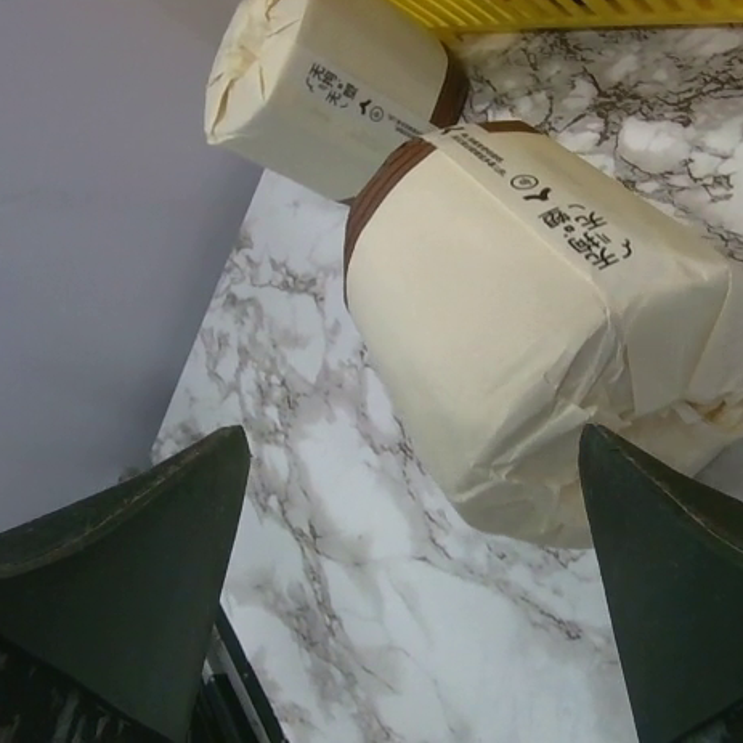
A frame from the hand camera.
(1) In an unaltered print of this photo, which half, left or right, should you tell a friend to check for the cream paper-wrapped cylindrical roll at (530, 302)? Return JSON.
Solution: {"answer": "right"}
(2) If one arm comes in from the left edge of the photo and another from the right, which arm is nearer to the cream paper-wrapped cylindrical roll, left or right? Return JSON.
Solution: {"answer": "right"}
